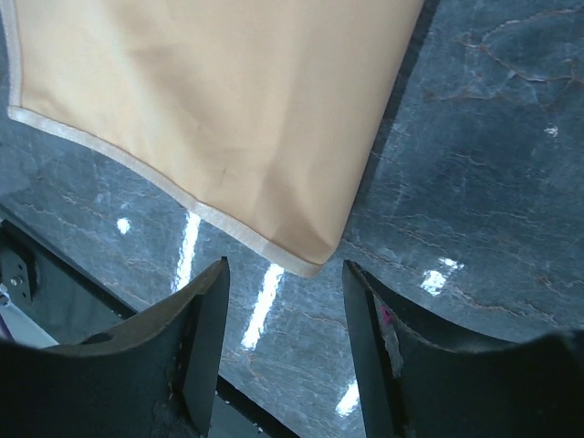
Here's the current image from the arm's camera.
So how far away from us is the spot at pixel (490, 99) in this picture? Reply in plain English.
The spot at pixel (490, 99) sits about 12.3 cm away.
Does the spot at pixel (236, 213) appear closer to the camera than the spot at pixel (294, 392) in this picture? (Y/N)
Y
What's the distance between the spot at pixel (50, 15) and the spot at pixel (44, 138)? Reply in plain English.
I'd say 8.9 cm.
How far is the spot at pixel (490, 99) away from the spot at pixel (294, 392)? Reply in plain English.
I get 20.4 cm.
